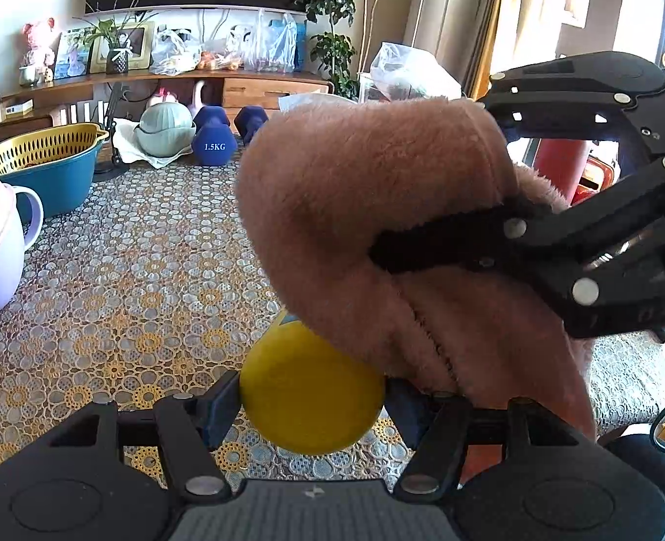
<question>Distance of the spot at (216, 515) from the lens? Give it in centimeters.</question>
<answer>4.9</answer>
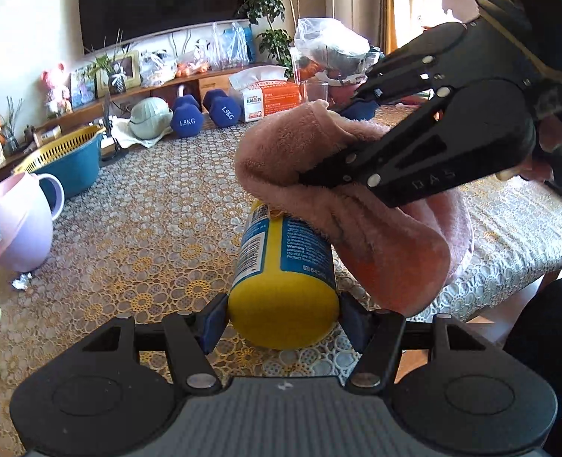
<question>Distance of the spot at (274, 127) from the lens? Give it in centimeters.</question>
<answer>15.8</answer>
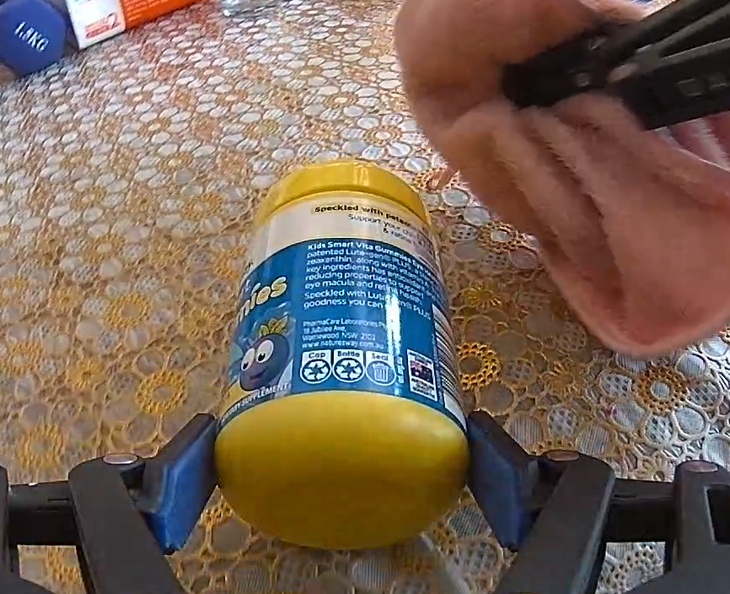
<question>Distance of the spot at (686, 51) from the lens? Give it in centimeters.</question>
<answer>14.4</answer>
